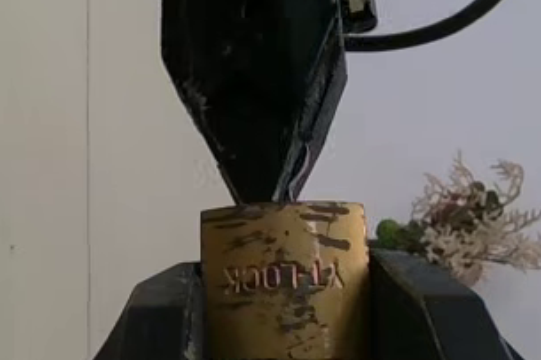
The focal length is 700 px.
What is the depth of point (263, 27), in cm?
10.6
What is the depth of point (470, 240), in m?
0.69
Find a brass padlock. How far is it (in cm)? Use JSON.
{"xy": [284, 282], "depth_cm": 9.3}
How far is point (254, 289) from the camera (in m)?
0.09
